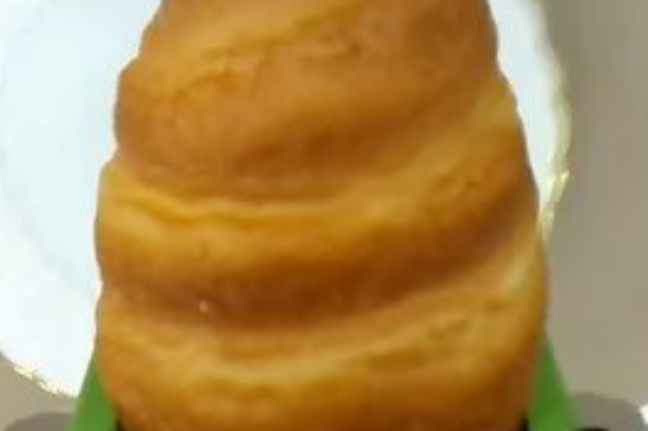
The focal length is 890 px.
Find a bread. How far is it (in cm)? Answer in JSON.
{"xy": [324, 304], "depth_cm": 10.4}
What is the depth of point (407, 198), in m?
0.105
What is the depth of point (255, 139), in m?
0.102
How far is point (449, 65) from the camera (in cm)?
10.7
